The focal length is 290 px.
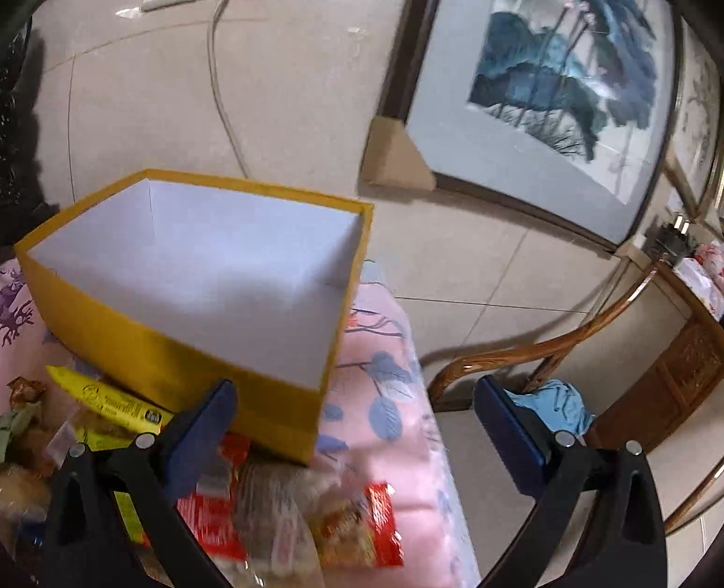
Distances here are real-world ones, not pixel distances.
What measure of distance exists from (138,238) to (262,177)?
8.09 inches

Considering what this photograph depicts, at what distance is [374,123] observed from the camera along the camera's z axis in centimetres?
31.1

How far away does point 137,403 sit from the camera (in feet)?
0.48

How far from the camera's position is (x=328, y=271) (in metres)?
0.35

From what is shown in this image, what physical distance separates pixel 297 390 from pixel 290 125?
323mm

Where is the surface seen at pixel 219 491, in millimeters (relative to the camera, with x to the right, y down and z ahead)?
(-78, 110, 117)

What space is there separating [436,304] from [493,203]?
237mm

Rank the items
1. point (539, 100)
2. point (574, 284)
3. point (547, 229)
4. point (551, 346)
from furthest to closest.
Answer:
point (574, 284)
point (551, 346)
point (547, 229)
point (539, 100)

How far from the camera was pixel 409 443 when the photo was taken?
0.720ft

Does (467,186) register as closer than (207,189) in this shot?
No

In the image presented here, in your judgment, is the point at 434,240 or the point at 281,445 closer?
the point at 281,445

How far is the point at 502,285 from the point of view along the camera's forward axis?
1.802 ft

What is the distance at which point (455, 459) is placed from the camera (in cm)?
45.8

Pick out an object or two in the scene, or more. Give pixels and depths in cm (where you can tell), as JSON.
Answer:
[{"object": "red packet", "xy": [359, 524], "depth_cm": 14.0}, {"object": "yellow packet", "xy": [112, 403]}, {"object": "blue rag", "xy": [555, 403], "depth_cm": 57.7}, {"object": "framed painting", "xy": [537, 99], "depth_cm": 28.5}]

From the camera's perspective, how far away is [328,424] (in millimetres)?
221

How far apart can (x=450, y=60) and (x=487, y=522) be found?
2.304ft

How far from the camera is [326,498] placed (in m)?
0.15

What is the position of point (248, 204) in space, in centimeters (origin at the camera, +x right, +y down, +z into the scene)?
(-13.5, -10.7, 31.3)
